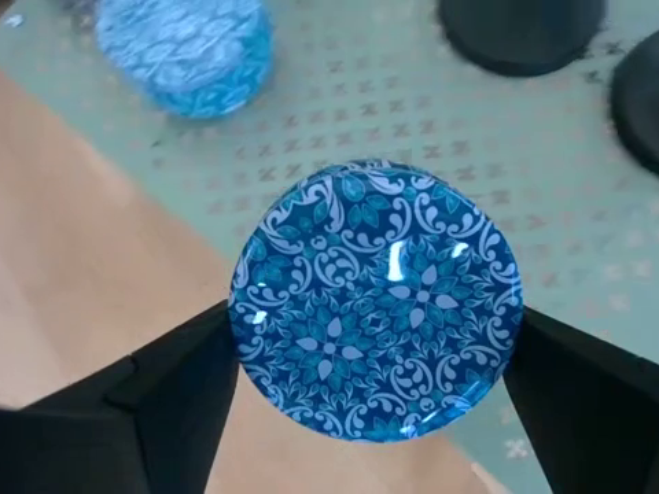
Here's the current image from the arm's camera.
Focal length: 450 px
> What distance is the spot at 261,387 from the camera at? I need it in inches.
3.7
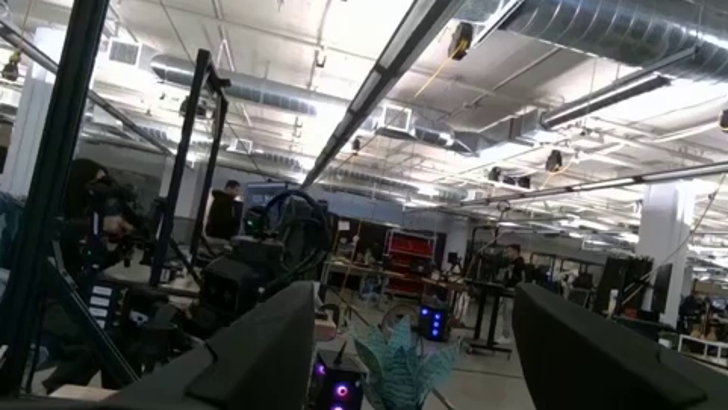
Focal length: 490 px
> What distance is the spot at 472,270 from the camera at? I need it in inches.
220.0
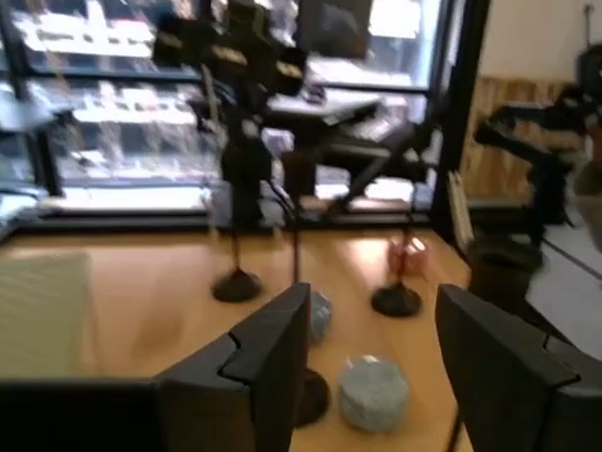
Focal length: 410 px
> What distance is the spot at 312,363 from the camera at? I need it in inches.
17.1
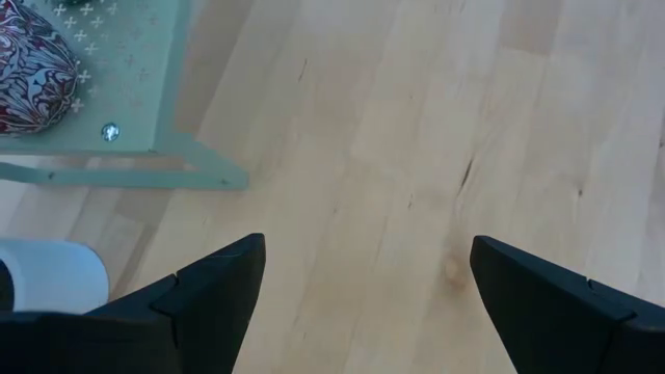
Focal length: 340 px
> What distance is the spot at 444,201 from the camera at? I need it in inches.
11.0
